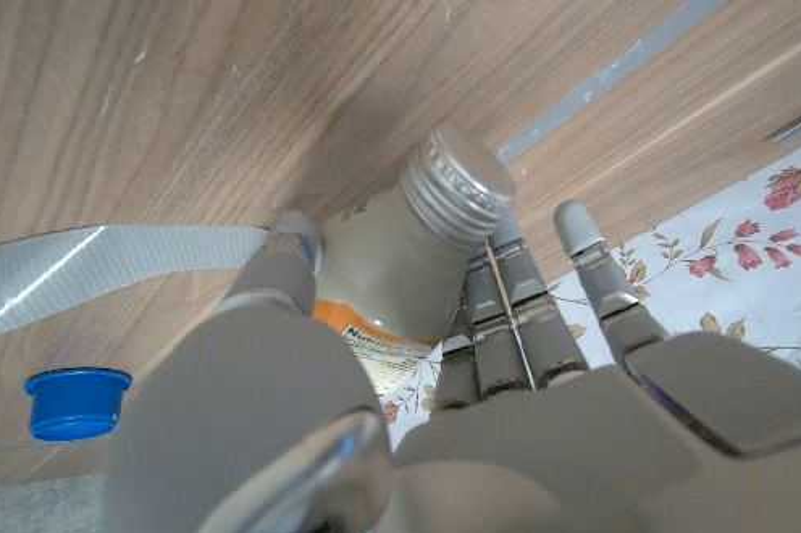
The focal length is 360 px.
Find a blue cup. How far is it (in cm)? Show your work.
Position in the image: (76, 401)
Edge pixels: (77, 369), (82, 440)
Span in the image = √((82 - 77)² + (440 - 369)²) = 71 px
Physical span ≈ 7.3 cm
Depth = focal length · physical span / span in the image = 360 · 7.3 / 71 = 37.0 cm
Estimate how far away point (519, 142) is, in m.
0.255
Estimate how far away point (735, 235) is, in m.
0.387
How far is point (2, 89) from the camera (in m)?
0.149
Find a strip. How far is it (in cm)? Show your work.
Position in the image: (68, 278)
Edge pixels: (73, 229), (92, 298)
Span in the image = √((92 - 73)² + (298 - 229)²) = 72 px
Physical span ≈ 4.6 cm
Depth = focal length · physical span / span in the image = 360 · 4.6 / 72 = 23.0 cm
